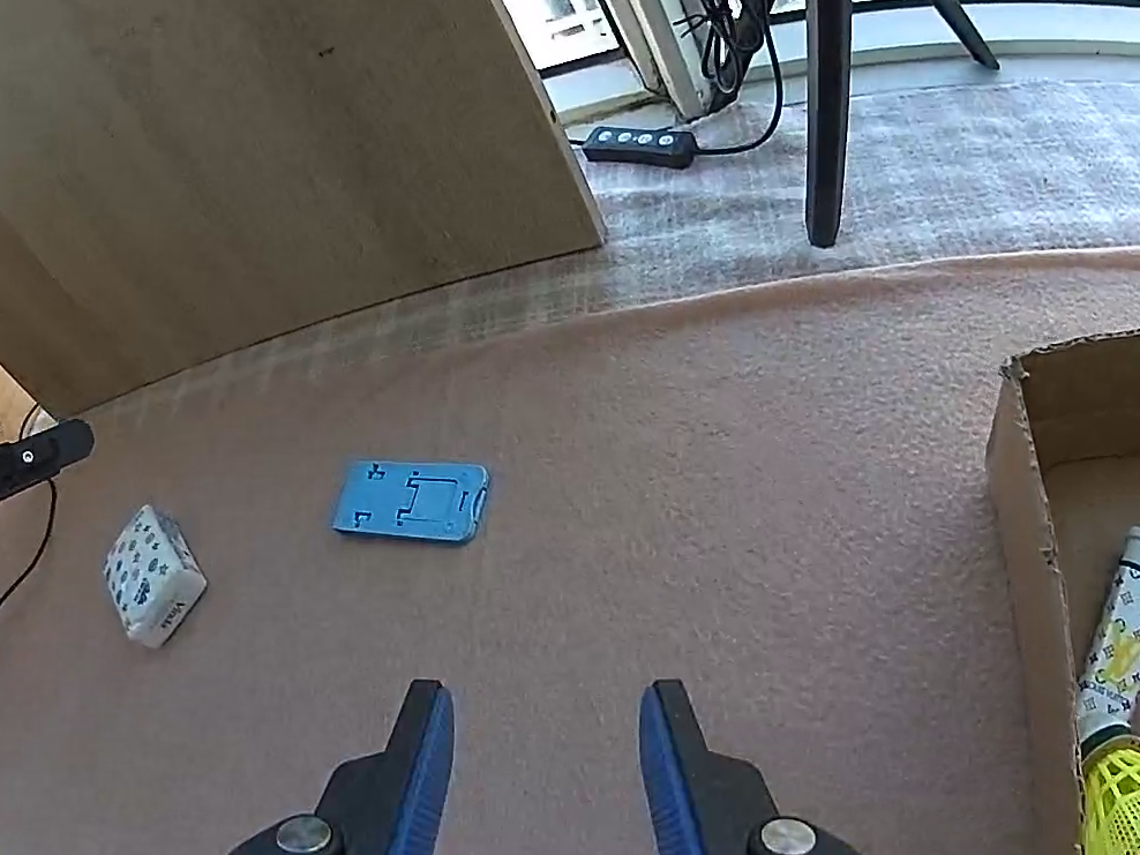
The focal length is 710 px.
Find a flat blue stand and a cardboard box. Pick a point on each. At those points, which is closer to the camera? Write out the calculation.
Flat blue stand: at (412, 505), depth ≈ 31.7 cm
Cardboard box: at (1018, 525), depth ≈ 17.8 cm
Compare the depths: 17.8 < 31.7
Closer: cardboard box
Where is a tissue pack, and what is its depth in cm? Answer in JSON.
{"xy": [149, 575], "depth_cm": 34.8}
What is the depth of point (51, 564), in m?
0.47
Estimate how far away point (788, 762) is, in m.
0.21
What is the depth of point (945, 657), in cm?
20.3
